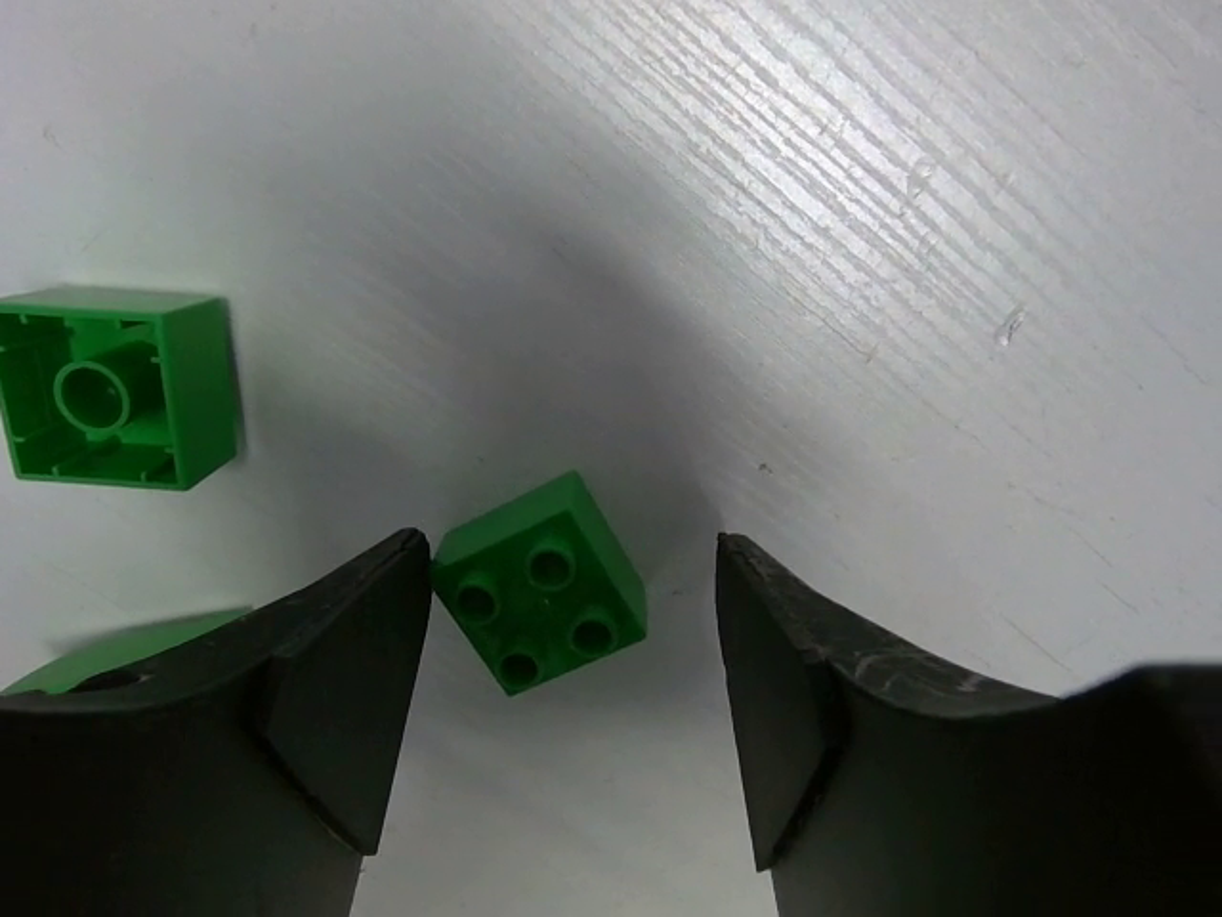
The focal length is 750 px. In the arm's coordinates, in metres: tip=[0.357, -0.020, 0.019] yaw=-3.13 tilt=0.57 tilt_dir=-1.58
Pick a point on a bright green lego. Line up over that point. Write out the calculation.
Bright green lego: pixel (537, 581)
Going straight down, the gripper lands at: (569, 549)
Offset right in the image ≈ -0.006 m
Offset up in the image ≈ 0.002 m
Image right, in the arm's axes = (cos(yaw), sin(yaw)) = (cos(-3.13), sin(-3.13)) = (-1.000, -0.012)
Image up, in the arm's axes = (-sin(yaw), cos(yaw)) = (0.012, -1.000)
Move = offset right × image right + offset up × image up = -0.006 × (-1.000, -0.012) + 0.002 × (0.012, -1.000) = (0.006, -0.002) m
New position = tip + move = (0.357, -0.020) + (0.006, -0.002) = (0.363, -0.022) m
Distance to move = √(0.006² + (-0.002)²) = 0.006 m
Already lined up (within 0.02 m)? 0.006 < 0.02, so yes
